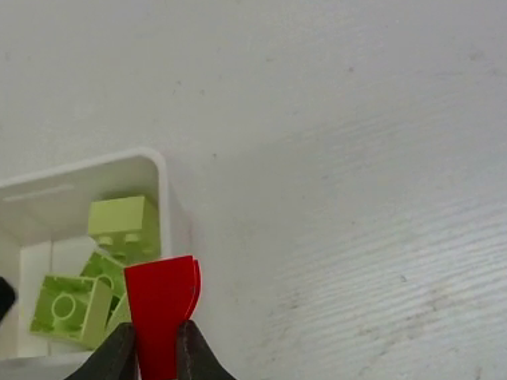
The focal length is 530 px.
With respect to the small lime-green lego at (71,311), what is the relative position of the white tray at (18,228) along the camera's left/right, up/down and forward/back axes? Measure in mm. A rough figure will do.
left by 42 millimeters, up by 45 millimeters, forward by 50 millimeters
Hey, can you tell me if the small lime-green lego at (71,311) is narrower than 90 millimeters?
yes
